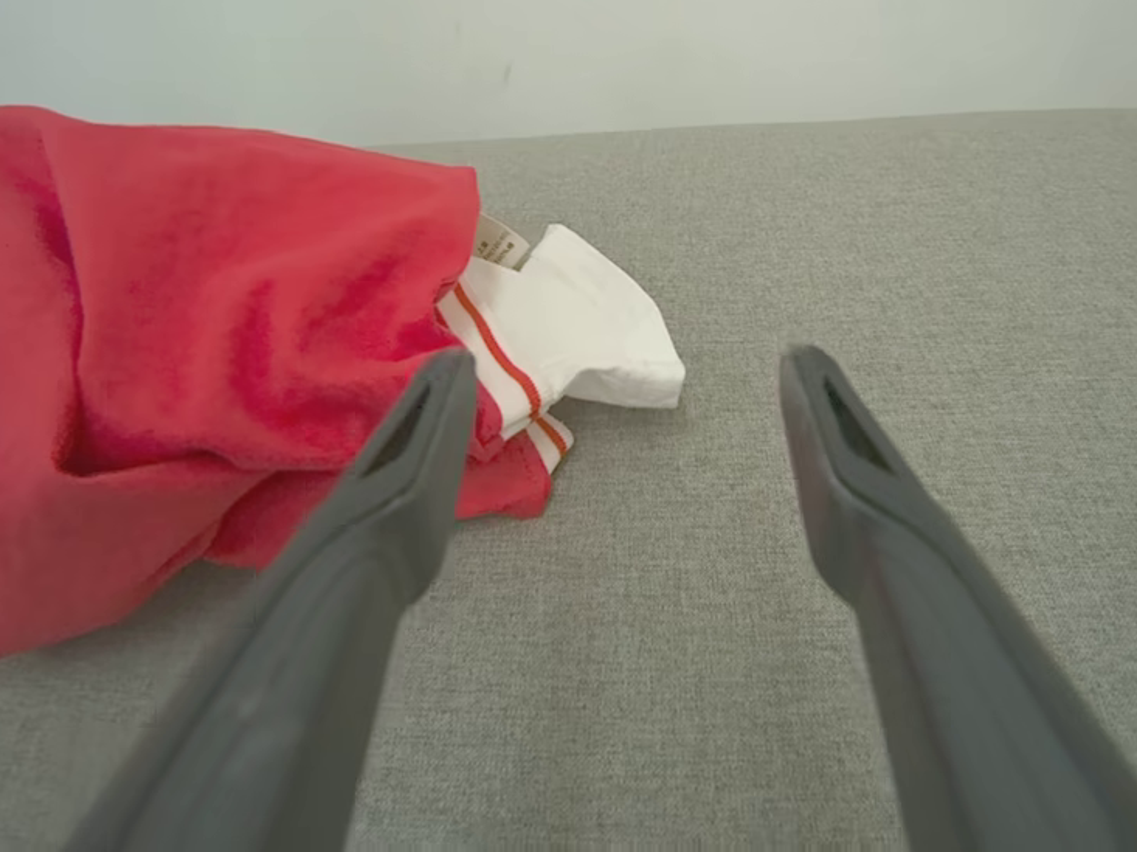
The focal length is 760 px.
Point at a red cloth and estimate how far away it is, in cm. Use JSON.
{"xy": [208, 267], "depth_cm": 19.0}
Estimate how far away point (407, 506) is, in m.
0.084
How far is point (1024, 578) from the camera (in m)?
0.205
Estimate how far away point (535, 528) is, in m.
0.227
